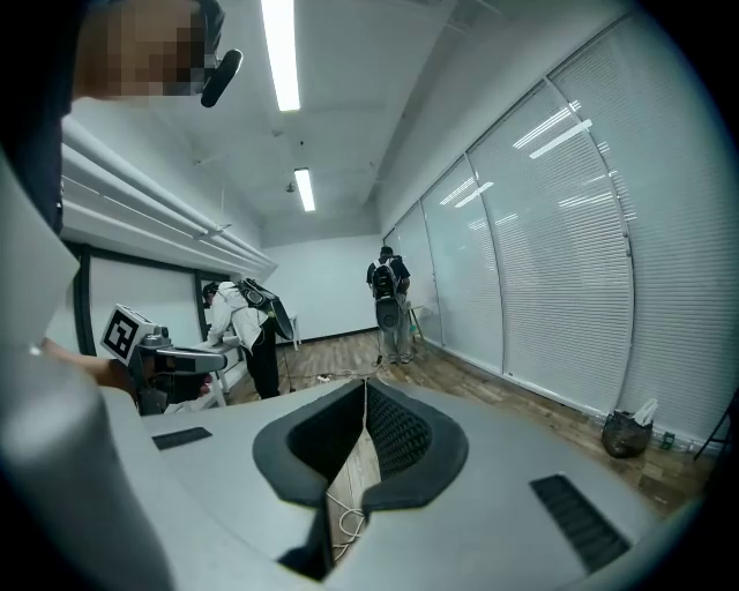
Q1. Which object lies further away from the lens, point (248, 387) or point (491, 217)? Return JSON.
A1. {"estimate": "point (248, 387)"}

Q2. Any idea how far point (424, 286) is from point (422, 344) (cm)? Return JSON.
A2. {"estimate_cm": 105}

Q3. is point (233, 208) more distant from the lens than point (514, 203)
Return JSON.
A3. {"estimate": true}

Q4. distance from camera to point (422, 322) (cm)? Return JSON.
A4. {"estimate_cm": 316}

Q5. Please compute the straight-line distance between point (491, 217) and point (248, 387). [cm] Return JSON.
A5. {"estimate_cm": 360}

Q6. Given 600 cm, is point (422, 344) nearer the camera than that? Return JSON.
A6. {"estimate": true}

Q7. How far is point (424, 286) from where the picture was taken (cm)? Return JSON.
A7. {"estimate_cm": 290}

